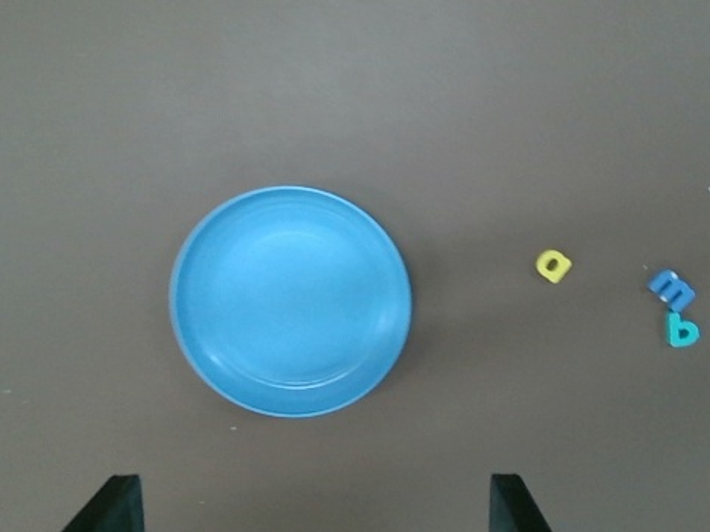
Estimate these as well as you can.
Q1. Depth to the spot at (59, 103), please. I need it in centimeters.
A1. 48.1 centimeters

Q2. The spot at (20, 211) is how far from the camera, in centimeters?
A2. 49.6 centimeters

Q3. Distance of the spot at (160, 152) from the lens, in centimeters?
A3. 48.8 centimeters

